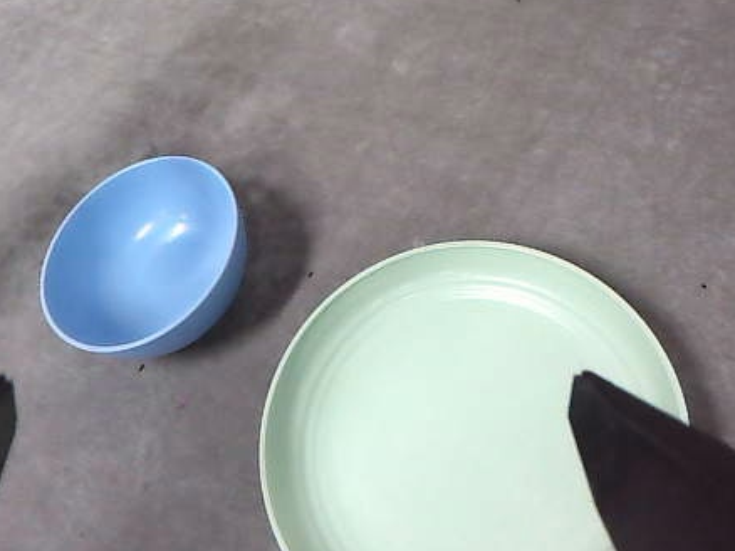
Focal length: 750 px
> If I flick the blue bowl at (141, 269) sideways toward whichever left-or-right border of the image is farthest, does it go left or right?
Right.
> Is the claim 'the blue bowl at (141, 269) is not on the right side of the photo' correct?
Yes.
